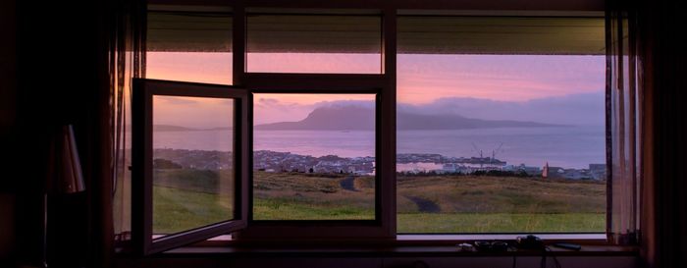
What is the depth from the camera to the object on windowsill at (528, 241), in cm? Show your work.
Edges: (515, 242), (544, 242)
Actual span across the line of sight ≈ 18.3 cm
Apparent span = 544 - 515 = 29 px
Focal length ≈ 460 px
Distance from the camera = focal length * actual span / apparent span = 460 * 18.3 / 29 = 290.3 cm
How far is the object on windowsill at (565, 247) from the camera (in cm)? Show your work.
Edges: (554, 244), (581, 248)
Actual span across the line of sight ≈ 17.7 cm
Apparent span = sqrt((581 - 554)^2 + (248 - 244)^2) = 27 px
Distance from the camera = focal length * actual span / apparent span = 460 * 17.7 / 27 = 301.6 cm
